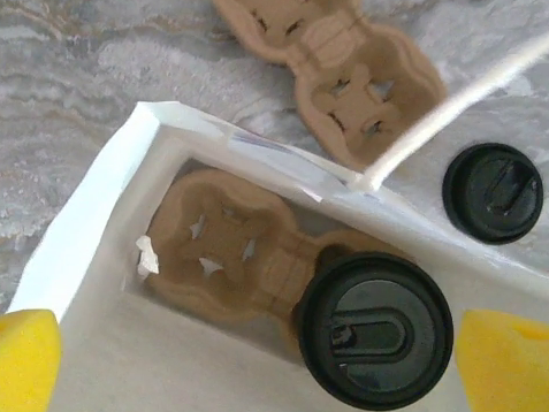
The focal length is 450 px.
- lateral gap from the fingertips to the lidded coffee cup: 66 mm right
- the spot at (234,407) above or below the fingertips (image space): below
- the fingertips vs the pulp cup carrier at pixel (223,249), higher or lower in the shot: lower
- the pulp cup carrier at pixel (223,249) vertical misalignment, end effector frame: 153 mm down
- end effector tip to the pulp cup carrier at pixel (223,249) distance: 285 mm
